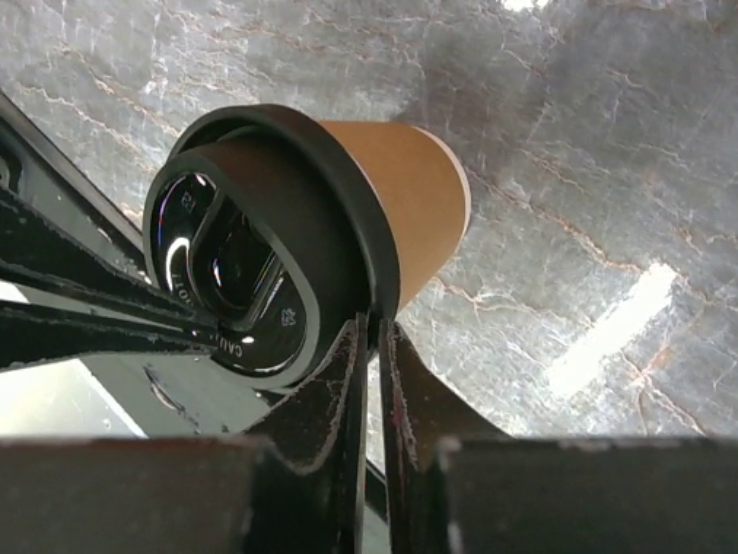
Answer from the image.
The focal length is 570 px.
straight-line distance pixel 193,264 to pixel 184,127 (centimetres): 16.4
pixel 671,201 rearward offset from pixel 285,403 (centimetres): 9.5
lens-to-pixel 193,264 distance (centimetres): 16.2
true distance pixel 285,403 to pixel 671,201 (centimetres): 15.7
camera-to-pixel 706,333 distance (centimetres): 19.6
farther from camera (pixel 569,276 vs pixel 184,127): pixel 184,127
